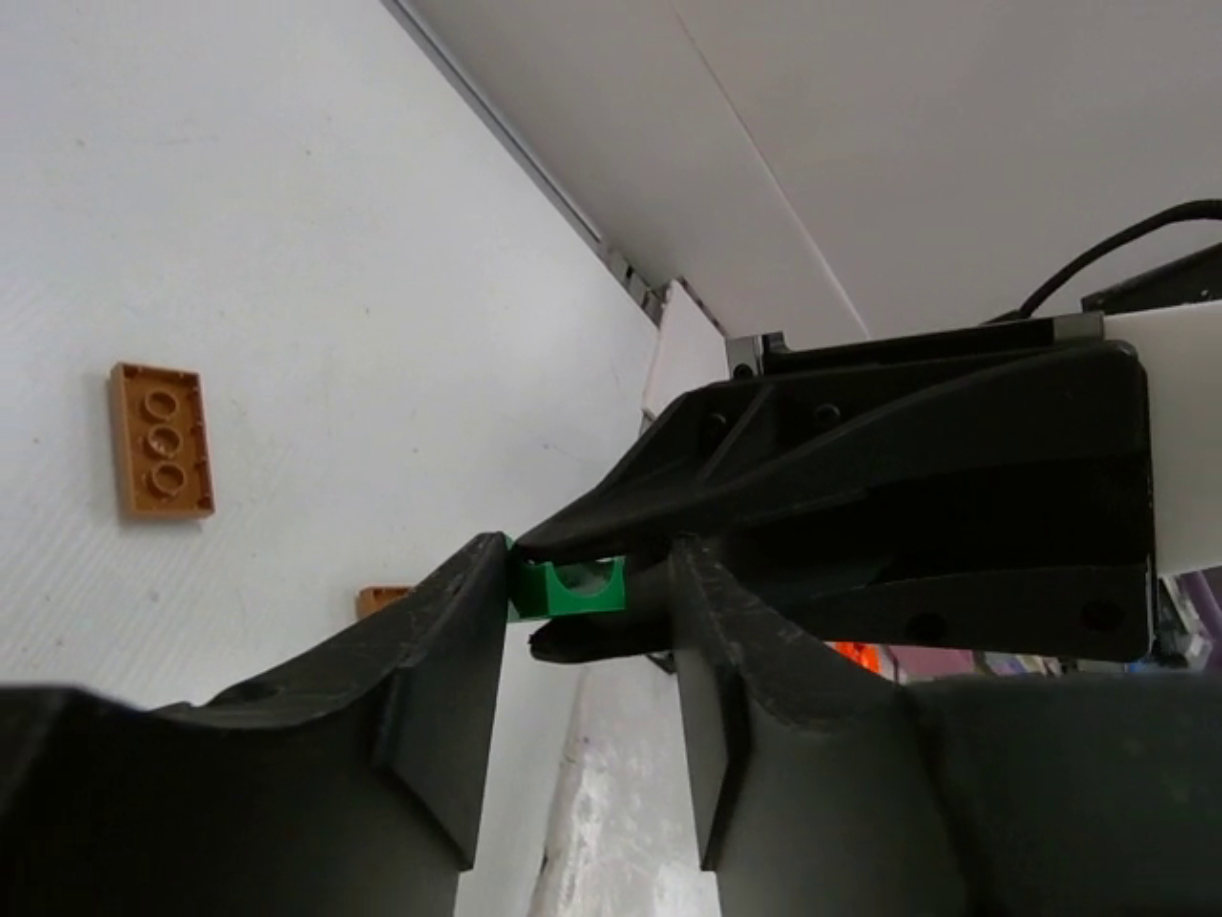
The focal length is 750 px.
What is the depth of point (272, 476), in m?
0.345
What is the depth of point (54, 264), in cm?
29.9
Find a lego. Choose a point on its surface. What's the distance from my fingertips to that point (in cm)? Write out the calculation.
Where the fingertips would meet: pixel (587, 551), depth ≈ 14.9 cm
Lego: pixel (163, 467), depth ≈ 29.9 cm
Ahead = object depth − fingertip depth = 29.9 − 14.9 = 15.0 cm
Right of the fingertips ≈ -17.7 cm
Down from the fingertips ≈ -1.7 cm
Distance = √(ahead² + right² + down²) = √(15.0² + (-17.7)² + (-1.7)²) = 23.3 cm
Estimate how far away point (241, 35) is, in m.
0.415
